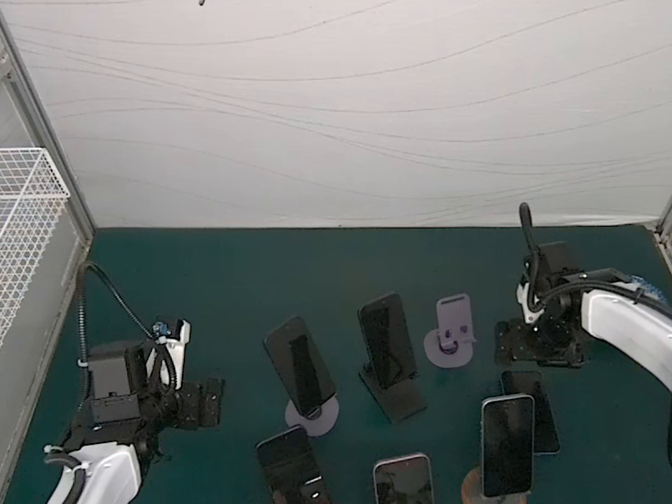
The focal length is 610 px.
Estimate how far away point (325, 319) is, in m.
0.90
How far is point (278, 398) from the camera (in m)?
0.89
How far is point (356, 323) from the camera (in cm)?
90.6
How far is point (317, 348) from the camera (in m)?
0.92
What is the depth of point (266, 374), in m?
0.88
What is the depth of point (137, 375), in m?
0.70
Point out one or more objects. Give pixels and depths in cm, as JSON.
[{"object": "black square phone stand", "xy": [399, 395], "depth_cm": 99.3}, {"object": "lilac phone stand", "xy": [451, 345], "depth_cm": 100.7}]
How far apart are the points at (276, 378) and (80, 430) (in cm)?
30.3
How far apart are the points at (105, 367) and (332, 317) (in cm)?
33.1
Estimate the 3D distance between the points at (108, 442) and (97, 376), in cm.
9.4
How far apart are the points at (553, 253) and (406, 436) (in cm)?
37.3
